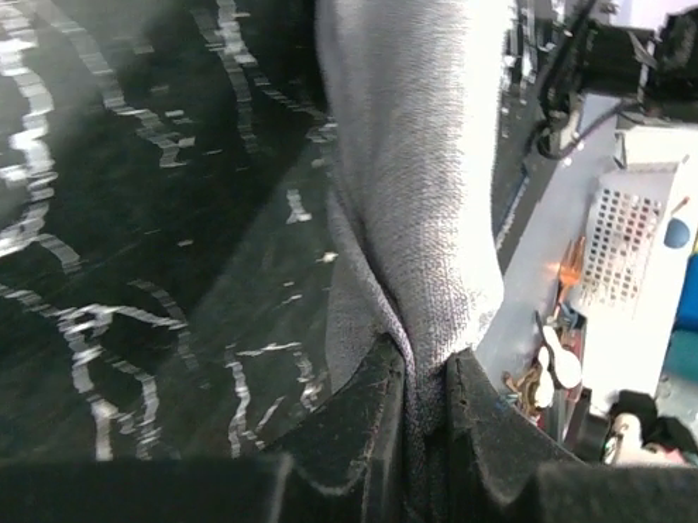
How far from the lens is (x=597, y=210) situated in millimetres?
785

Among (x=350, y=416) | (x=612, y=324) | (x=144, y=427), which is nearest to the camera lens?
(x=350, y=416)

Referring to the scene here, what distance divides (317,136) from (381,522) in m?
0.173

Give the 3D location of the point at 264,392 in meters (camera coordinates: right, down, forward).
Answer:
(-0.032, 0.051, 0.243)

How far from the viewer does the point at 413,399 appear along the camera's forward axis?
12.3cm

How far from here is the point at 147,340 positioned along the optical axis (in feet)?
0.611

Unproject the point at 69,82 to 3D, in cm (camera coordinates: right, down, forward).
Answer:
(-6.2, -4.1, 14.8)

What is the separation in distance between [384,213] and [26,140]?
0.080m

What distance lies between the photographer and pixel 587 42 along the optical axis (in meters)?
0.513

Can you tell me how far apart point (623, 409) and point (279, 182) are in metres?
2.400

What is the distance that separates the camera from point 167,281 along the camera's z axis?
0.616 ft

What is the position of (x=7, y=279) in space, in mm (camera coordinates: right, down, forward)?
(-75, 4, 147)

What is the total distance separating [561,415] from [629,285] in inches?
9.51

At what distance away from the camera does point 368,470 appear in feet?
0.237

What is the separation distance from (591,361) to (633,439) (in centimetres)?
24.9

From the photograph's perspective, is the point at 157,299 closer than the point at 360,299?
No

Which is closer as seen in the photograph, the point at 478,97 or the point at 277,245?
the point at 478,97

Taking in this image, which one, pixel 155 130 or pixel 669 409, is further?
pixel 669 409

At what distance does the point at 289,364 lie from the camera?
25.4cm

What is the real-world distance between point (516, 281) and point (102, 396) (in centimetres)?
42.9

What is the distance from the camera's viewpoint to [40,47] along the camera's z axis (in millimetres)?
141

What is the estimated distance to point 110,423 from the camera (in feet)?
0.597

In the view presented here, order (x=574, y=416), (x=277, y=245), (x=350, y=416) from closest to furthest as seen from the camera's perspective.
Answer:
(x=350, y=416)
(x=277, y=245)
(x=574, y=416)
